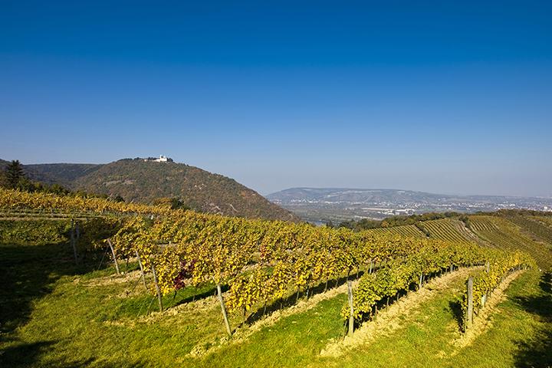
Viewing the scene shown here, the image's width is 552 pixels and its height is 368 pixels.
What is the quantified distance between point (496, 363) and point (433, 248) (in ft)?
91.5

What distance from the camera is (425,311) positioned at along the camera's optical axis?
16.7 meters

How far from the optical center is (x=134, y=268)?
2234 centimetres

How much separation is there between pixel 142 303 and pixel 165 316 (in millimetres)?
2200

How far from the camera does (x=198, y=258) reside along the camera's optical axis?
1622 cm

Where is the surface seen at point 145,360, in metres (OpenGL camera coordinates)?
(-5.02, -6.78, -10.53)

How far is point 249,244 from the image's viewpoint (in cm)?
2608

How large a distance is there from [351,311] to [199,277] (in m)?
8.07

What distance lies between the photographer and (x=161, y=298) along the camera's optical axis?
54.4 ft

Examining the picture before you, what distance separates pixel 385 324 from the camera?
14.4 meters

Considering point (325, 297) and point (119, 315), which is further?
point (325, 297)

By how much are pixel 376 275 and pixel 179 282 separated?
39.5 ft

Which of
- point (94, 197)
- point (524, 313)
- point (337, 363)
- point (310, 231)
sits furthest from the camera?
point (94, 197)

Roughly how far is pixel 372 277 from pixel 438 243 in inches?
1154

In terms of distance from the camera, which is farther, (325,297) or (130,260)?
(130,260)

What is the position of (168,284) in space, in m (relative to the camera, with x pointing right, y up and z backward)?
(-5.85, -5.47, -14.89)

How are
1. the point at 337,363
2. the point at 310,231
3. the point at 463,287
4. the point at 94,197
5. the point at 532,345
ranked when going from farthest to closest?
the point at 94,197
the point at 310,231
the point at 463,287
the point at 532,345
the point at 337,363

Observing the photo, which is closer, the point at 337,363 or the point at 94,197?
the point at 337,363

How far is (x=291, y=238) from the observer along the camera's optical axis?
118ft

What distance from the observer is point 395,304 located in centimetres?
1761

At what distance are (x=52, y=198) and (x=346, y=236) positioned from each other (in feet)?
138

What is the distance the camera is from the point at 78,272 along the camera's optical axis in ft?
67.8

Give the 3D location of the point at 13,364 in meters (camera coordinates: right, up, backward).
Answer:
(-9.47, -6.51, -9.89)
